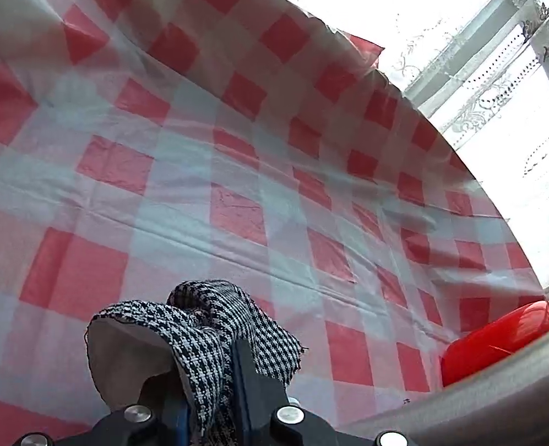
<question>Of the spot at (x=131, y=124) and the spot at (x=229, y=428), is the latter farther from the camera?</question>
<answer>no</answer>
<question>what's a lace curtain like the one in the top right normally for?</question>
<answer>covering a window, softening light</answer>
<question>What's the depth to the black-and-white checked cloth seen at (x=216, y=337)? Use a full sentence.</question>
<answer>From the look of it, the black-and-white checked cloth seen at (x=216, y=337) is 101 millimetres from the camera.</answer>
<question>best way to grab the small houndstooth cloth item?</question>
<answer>pinch a raised fold gently</answer>
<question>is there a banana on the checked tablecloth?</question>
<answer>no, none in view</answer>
